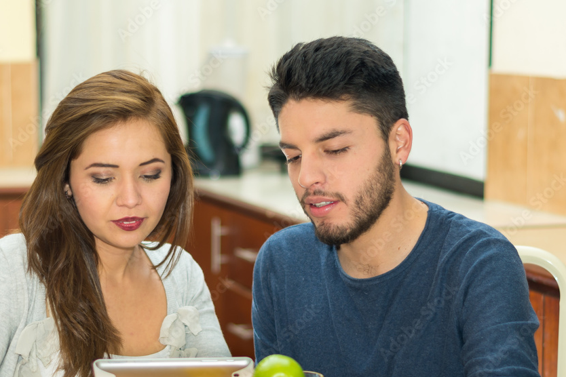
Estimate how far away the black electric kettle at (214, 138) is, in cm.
346.5
